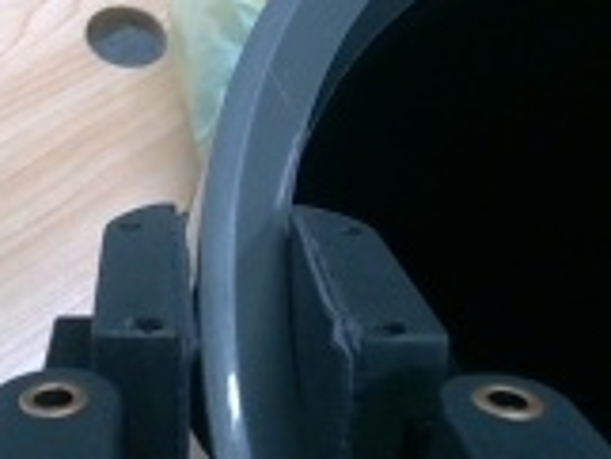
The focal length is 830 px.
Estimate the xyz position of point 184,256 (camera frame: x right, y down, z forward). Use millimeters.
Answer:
(-15, 3, 98)

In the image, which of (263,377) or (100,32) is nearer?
(263,377)

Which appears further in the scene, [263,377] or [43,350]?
[43,350]

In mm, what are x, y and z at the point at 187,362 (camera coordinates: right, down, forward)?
(-12, 13, 82)

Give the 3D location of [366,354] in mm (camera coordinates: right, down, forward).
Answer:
(6, 12, 80)

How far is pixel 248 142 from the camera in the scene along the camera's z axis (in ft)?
0.35

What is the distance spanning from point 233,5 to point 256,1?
0.01m

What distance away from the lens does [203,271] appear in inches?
3.89

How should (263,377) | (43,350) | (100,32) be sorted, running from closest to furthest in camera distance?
(263,377) < (43,350) < (100,32)

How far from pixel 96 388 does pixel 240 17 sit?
1.149ft

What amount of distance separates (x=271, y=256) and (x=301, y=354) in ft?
0.05

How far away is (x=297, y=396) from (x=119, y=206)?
352 mm

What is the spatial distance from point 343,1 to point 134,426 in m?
0.08

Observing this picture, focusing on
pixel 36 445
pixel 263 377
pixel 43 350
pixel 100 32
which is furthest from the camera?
pixel 100 32

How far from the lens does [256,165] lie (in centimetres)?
10.7

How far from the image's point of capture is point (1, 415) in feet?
0.23

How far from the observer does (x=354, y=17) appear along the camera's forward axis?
0.430 feet

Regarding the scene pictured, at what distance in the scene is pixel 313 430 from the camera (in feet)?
0.29

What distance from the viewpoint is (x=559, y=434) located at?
0.07 meters

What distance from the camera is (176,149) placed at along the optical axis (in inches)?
18.17

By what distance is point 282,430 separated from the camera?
91mm

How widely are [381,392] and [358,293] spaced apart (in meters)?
0.01
